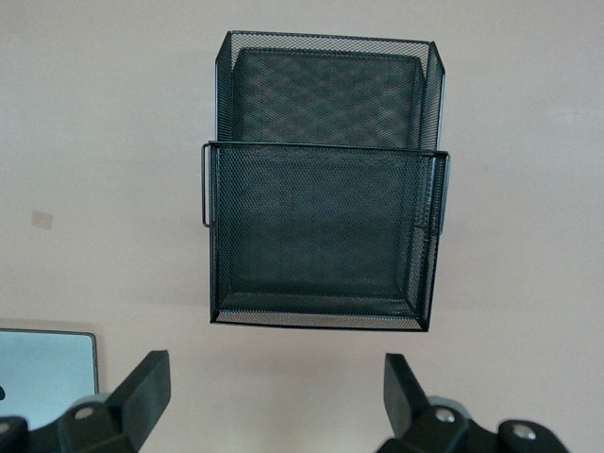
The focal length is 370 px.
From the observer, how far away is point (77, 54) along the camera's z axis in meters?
0.50

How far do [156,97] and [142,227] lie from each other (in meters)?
0.19

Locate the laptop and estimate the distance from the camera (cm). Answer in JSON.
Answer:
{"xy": [47, 372], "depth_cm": 58.0}

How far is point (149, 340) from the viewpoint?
1.883 feet

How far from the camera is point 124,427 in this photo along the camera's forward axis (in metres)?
0.11

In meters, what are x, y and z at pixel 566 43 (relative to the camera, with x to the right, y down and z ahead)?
(0.361, -0.254, 0.499)

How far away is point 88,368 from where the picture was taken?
0.58 metres

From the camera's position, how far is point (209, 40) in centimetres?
49.7

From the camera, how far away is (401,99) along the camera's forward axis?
0.51m

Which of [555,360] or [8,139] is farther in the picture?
[555,360]

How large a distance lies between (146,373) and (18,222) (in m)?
0.56

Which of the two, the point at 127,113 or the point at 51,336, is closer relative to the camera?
the point at 127,113

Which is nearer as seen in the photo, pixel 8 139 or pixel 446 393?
pixel 8 139

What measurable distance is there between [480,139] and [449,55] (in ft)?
0.41

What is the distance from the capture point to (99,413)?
0.11m

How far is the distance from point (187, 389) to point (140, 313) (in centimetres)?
14.6

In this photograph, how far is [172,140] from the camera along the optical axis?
520 mm

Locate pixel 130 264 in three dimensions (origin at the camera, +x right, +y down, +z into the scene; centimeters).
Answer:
(-26.4, 5.6, 55.2)
